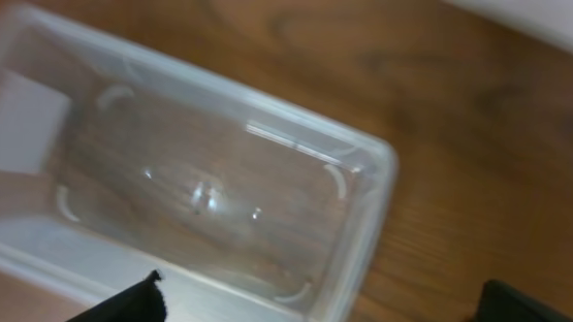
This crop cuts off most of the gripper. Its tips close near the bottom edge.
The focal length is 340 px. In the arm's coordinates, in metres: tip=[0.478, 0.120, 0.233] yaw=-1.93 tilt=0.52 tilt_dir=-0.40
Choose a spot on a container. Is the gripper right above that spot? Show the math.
Container: pixel (166, 171)
Going straight down, the gripper lands at: (313, 241)
Gap right in the picture ~ -0.152 m
Gap up in the picture ~ 0.070 m
Picture right, in the arm's axes = (cos(yaw), sin(yaw)) = (cos(-1.93), sin(-1.93)) = (-0.352, -0.936)
Picture up, in the arm's axes = (-sin(yaw), cos(yaw)) = (0.936, -0.352)
Move = gap right * picture right + gap up * picture up = -0.152 * (-0.352, -0.936) + 0.070 * (0.936, -0.352) = (0.119, 0.118) m
Target = tip + move = (0.478, 0.120) + (0.119, 0.118) = (0.597, 0.238) m
Length of the move = sqrt(0.119**2 + 0.118**2) = 0.168 m
Lined up (within 0.02 m)? 0.168 >= 0.02, so no
